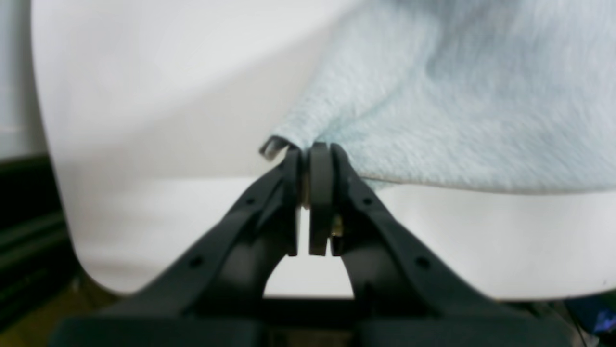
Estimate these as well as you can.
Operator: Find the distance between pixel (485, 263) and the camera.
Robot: 0.21 meters.
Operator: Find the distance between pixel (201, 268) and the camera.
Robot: 0.06 meters.
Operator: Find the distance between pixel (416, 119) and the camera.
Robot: 0.18 meters.
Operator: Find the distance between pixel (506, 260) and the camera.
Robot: 0.20 meters.
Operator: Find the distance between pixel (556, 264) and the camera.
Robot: 0.20 meters.
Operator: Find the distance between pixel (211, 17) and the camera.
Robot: 0.21 meters.
